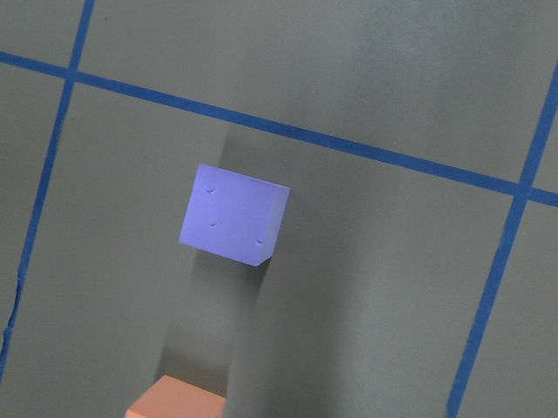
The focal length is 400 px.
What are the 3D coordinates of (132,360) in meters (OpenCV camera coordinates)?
(-0.135, 0.141, 0.370)

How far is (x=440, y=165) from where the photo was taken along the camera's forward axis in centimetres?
32.1

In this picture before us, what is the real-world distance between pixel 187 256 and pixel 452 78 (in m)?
0.266

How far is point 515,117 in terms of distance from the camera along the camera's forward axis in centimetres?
31.1

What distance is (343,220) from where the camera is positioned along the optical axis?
335 millimetres

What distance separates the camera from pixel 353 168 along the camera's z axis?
33.3 cm

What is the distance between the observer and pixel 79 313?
37.8 centimetres

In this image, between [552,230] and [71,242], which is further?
[71,242]

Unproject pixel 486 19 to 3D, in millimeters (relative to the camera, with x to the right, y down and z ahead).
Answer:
(162, -147, 313)

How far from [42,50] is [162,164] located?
16.4 centimetres

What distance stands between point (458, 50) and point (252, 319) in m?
0.277

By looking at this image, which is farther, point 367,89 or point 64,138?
point 64,138

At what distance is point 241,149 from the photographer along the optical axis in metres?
0.349

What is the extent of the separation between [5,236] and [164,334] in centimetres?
18.7

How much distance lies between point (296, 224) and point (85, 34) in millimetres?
264

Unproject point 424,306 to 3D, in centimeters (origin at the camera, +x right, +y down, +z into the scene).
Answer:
(11.7, 8.0, 32.5)

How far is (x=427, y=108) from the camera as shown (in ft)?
1.056

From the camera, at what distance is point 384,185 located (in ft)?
1.078

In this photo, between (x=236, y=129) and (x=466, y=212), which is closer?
(x=466, y=212)

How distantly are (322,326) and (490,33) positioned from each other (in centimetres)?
27.0

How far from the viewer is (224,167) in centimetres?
35.2
